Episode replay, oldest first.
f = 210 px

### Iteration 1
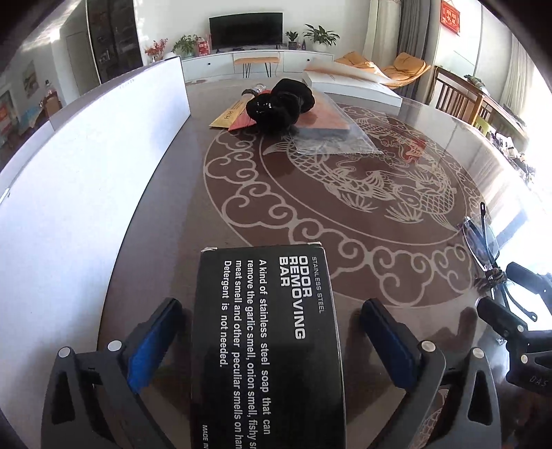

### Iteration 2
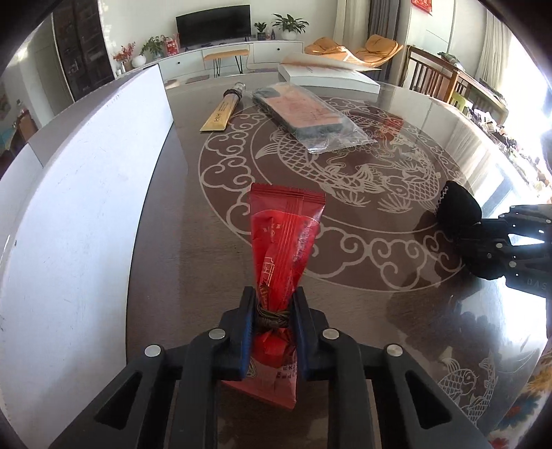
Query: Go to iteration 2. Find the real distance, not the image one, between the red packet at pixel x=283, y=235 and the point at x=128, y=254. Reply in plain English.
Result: Approximately 12.3 cm.
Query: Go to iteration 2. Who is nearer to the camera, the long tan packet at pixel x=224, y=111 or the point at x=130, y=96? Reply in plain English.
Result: The point at x=130, y=96 is in front.
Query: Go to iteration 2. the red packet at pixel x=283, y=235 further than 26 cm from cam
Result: no
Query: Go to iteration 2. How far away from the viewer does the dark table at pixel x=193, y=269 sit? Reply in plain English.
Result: Close to 14.1 cm.
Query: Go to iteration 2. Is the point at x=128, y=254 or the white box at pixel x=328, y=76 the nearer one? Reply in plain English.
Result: The point at x=128, y=254, I think.
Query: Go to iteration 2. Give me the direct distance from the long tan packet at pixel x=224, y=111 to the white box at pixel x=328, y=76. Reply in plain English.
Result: Estimated: 24.3 cm.
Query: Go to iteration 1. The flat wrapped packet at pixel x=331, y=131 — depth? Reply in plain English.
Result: Roughly 21.0 cm from the viewpoint.
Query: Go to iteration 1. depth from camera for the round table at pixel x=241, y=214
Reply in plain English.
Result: Close to 15.3 cm.
